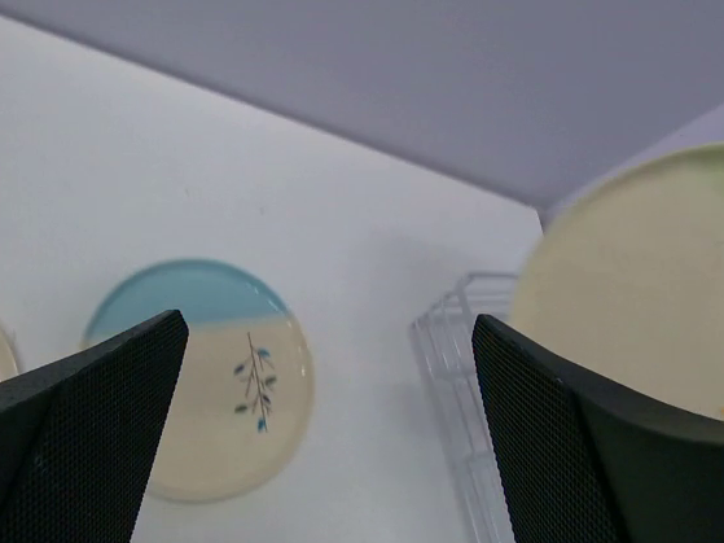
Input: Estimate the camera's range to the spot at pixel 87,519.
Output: Approximately 0.095 m.
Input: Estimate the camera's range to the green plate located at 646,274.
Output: Approximately 0.272 m.
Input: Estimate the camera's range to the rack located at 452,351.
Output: Approximately 0.630 m.
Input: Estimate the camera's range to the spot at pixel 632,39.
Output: Approximately 0.578 m.
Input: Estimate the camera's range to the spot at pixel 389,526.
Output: Approximately 0.484 m.
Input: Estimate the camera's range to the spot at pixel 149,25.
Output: Approximately 0.493 m.
